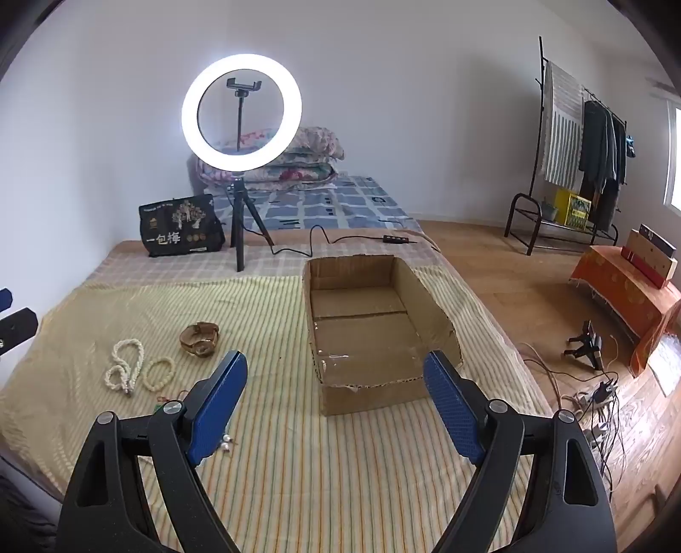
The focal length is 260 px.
### Which is nearer to us in this shot, the point at (428,435) or the point at (479,257)? Use a full sentence.
Of the point at (428,435) and the point at (479,257), the shallower in depth is the point at (428,435).

### The point at (547,305) — depth (m)? Use a full sentence.
From the lens, the point at (547,305) is about 0.97 m away.

### From this vantage point, how far off is the point at (464,159) (m)? Use a full sentence.
The point at (464,159) sits 1.59 m from the camera.

### What distance is the point at (453,135) from the camera at (m)? Use a full sentence.
In this image, the depth of the point at (453,135) is roughly 1.50 m.

### Check whether the distance from the camera to the point at (463,194) exceeds 0.71 m.
Yes

### If I'm looking through this camera, how far away is the point at (398,179) (m)? Use a full sentence.
Measured from the camera, the point at (398,179) is 1.69 m away.

### So how far is the point at (464,159) from the point at (398,179) (m)? Use a full sentence.
distance from the point at (464,159) to the point at (398,179) is roughly 0.55 m

